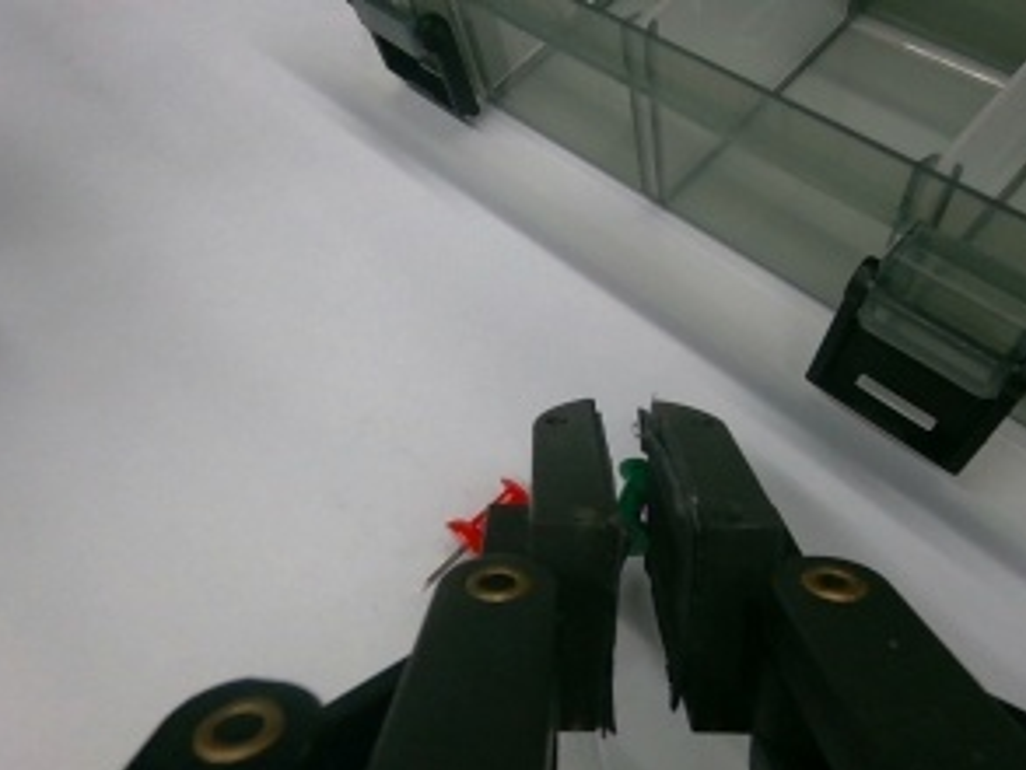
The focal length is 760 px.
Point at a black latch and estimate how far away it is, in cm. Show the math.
Location: (929, 358)
Opposite edges: (848, 290), (1022, 395)
Span in the image = √((1022 - 848)² + (395 - 290)²) = 203 px
Real span ≈ 2.6 cm
Depth = focal length × real span / span in the image = 760 × 2.6 / 203 = 9.7 cm
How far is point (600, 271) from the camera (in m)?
0.14
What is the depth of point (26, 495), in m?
0.14
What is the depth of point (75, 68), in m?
0.20
